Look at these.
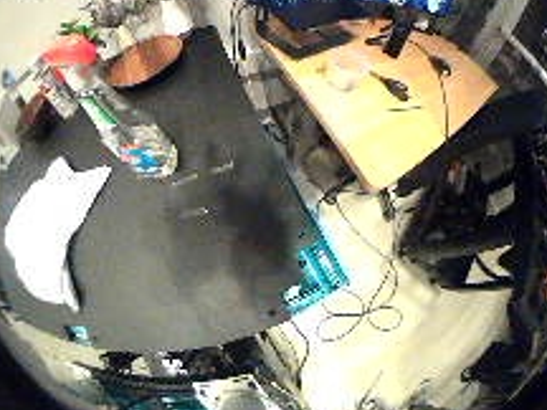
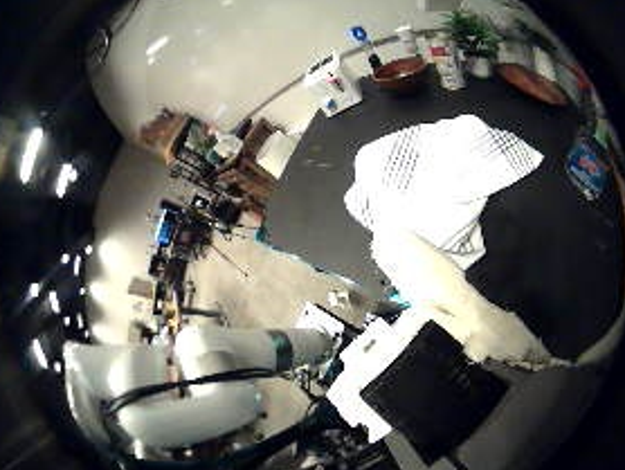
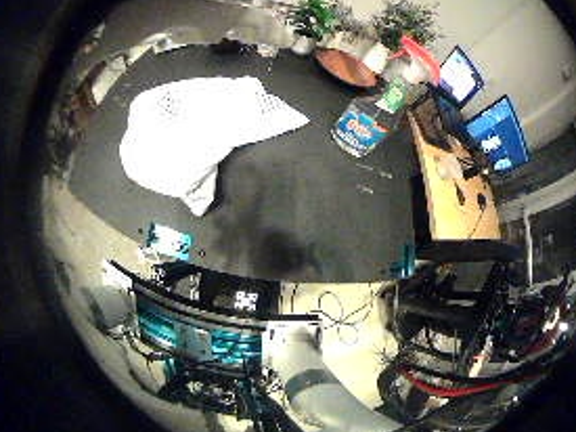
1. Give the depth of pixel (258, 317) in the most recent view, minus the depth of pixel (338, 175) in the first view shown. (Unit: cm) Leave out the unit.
-84
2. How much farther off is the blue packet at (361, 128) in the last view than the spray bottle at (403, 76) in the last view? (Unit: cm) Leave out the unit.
13
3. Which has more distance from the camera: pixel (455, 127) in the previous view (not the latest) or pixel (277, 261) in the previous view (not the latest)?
pixel (277, 261) in the previous view (not the latest)
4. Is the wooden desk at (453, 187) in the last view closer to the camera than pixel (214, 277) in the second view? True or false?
true
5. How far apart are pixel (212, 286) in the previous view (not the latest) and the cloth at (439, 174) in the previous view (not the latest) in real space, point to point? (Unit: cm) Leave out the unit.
331
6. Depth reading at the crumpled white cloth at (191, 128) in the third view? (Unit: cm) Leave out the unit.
25
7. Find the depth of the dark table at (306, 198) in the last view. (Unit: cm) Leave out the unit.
32
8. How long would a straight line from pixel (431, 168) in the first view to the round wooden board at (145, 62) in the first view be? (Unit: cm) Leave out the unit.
106
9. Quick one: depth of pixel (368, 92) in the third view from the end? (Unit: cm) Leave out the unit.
42
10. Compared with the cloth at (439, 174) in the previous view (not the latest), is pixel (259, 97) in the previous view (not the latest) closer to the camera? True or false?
false
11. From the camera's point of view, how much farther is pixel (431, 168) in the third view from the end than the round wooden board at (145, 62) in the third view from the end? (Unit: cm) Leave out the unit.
22
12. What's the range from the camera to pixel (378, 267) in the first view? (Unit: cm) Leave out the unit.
111
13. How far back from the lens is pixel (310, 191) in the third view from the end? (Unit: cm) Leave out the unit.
121
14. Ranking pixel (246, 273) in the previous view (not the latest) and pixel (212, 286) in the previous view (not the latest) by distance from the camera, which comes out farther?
pixel (212, 286) in the previous view (not the latest)
